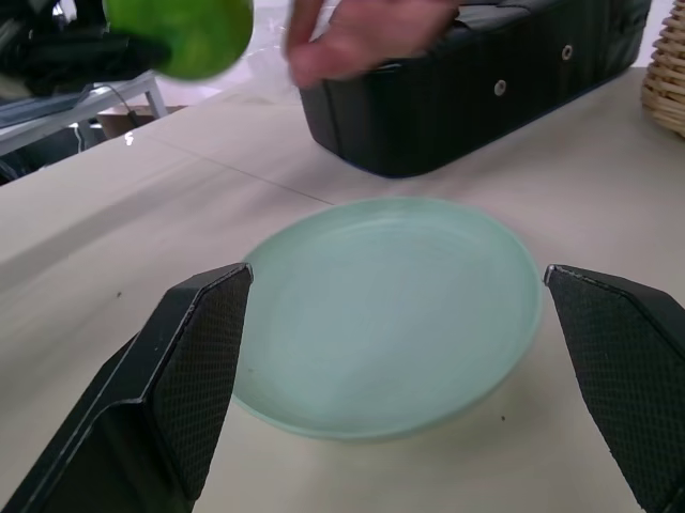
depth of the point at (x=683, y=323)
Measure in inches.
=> The point at (x=683, y=323) sits about 2.6 in away.
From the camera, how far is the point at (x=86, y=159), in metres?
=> Around 0.656 m.
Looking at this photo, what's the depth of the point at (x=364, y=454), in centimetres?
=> 18.4 cm.
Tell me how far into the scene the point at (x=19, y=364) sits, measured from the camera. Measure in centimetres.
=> Somewhere near 29.0 cm.
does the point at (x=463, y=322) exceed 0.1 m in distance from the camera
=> yep
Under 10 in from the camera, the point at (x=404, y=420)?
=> yep
